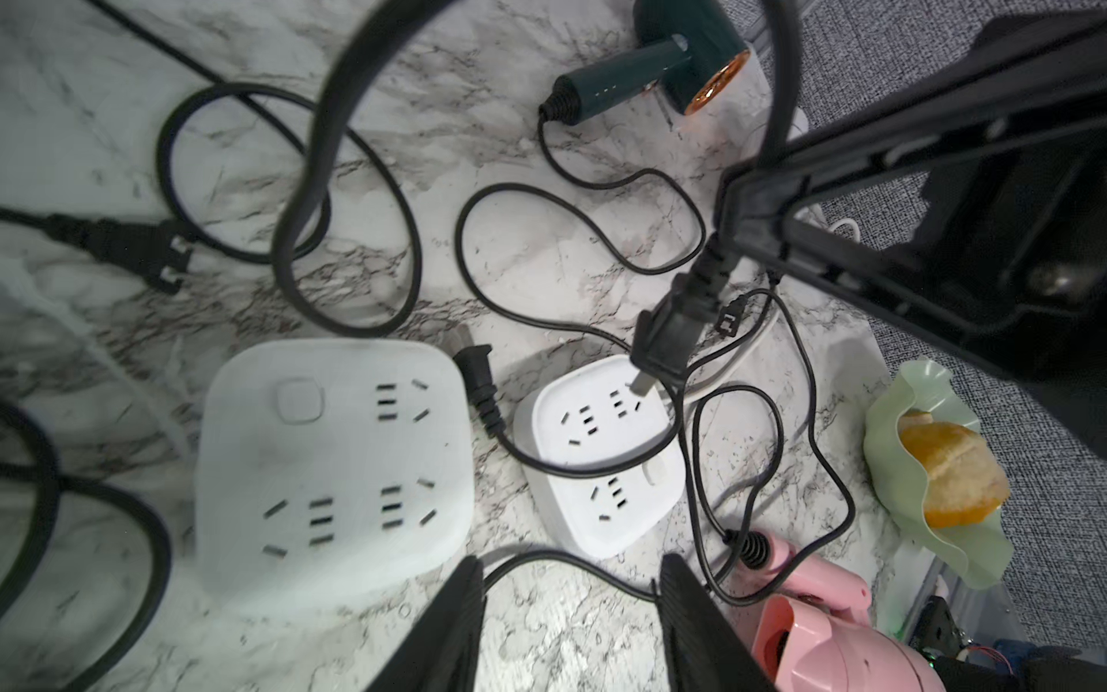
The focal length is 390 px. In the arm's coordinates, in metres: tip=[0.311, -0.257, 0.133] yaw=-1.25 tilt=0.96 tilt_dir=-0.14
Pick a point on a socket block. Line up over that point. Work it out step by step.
Socket block: at (612, 526)
Spot straight below the gripper: (455, 544)
Offset right in the picture ≈ 0.085 m
Offset up in the picture ≈ 0.005 m
Picture right, in the arm's axes = (cos(yaw), sin(yaw)) = (cos(-1.25), sin(-1.25)) = (0.315, -0.949)
Picture up, in the arm's axes = (-sin(yaw), cos(yaw)) = (0.949, 0.315)
Move = offset right * picture right + offset up * picture up = 0.085 * (0.315, -0.949) + 0.005 * (0.949, 0.315) = (0.032, -0.079) m
New position = tip + move = (0.311, -0.257) + (0.032, -0.079) = (0.343, -0.336) m
Distance to move = sqrt(0.032^2 + (-0.079)^2) = 0.085 m
Lined up before moving (within 0.02 m)? 0.085 >= 0.02, so no
